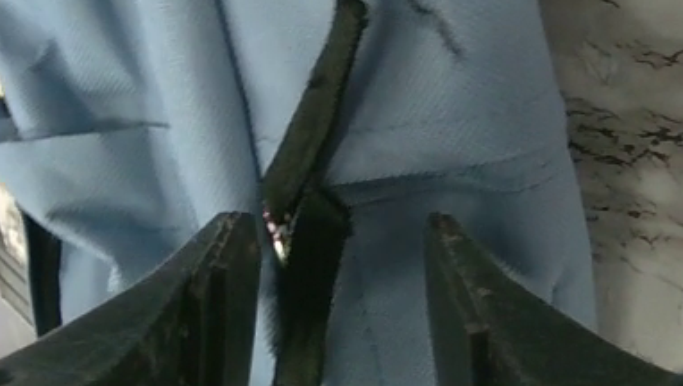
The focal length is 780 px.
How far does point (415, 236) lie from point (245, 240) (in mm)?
35

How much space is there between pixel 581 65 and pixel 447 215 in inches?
2.60

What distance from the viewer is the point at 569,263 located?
15.8 cm

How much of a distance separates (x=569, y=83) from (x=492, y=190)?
0.062 metres

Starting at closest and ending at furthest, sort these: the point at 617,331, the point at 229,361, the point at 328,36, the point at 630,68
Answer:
the point at 229,361
the point at 328,36
the point at 630,68
the point at 617,331

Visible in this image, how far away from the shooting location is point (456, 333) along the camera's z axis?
0.096 meters

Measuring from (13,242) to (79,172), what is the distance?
0.542 metres

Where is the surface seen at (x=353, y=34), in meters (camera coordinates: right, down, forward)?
(0.002, -0.028, 0.134)

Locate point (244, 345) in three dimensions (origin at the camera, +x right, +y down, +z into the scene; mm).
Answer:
(-16, 25, 131)

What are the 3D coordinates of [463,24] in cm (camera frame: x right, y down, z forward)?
(2.1, -2.9, 13.1)

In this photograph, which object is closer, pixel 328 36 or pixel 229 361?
pixel 229 361

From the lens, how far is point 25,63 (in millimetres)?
193

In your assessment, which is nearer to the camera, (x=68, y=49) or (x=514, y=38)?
(x=514, y=38)

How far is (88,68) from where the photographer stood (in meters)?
0.191

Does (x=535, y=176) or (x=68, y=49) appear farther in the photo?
(x=68, y=49)

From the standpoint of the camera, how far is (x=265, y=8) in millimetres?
148

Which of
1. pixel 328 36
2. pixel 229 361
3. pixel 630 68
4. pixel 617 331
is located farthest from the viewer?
pixel 617 331

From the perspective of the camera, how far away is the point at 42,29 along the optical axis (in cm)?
19.1

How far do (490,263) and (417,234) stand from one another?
3.9 cm

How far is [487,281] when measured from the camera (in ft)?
0.341

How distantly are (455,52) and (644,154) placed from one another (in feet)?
0.244

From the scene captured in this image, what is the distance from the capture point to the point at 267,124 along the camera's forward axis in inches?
6.24

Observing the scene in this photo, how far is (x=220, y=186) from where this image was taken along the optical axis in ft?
0.532
